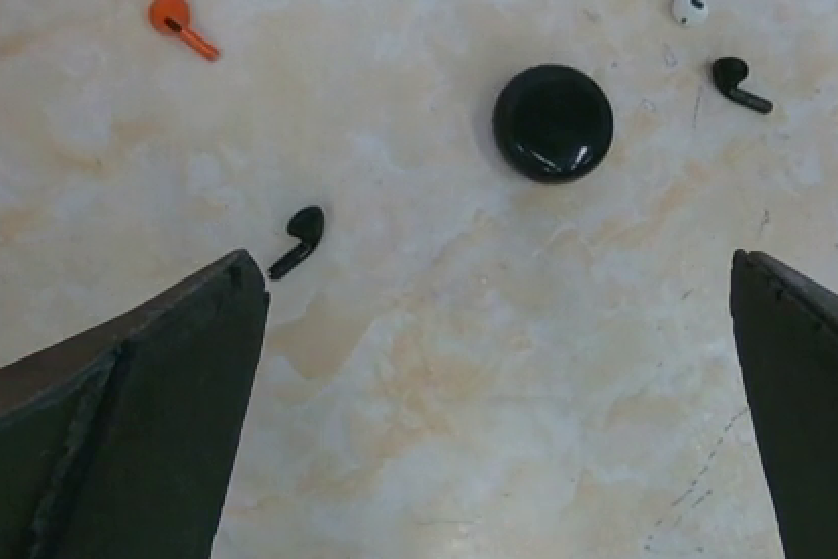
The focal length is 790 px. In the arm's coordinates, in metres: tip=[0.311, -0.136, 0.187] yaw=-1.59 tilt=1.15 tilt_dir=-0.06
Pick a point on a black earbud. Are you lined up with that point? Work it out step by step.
Black earbud: at (306, 225)
Going straight down, the gripper lands at: (464, 339)
Error right in the picture ≈ -0.062 m
Error up in the picture ≈ 0.041 m
Picture right, in the arm's axes = (cos(yaw), sin(yaw)) = (cos(-1.59), sin(-1.59)) = (-0.019, -1.000)
Picture up, in the arm's axes = (-sin(yaw), cos(yaw)) = (1.000, -0.019)
Move = error right × picture right + error up × picture up = -0.062 × (-0.019, -1.000) + 0.041 × (1.000, -0.019) = (0.042, 0.061) m
Target = tip + move = (0.311, -0.136) + (0.042, 0.061) = (0.353, -0.075) m
Distance to move = √(0.042² + 0.061²) = 0.074 m
Lined up (within 0.02 m)? 0.074 ≥ 0.02, so no
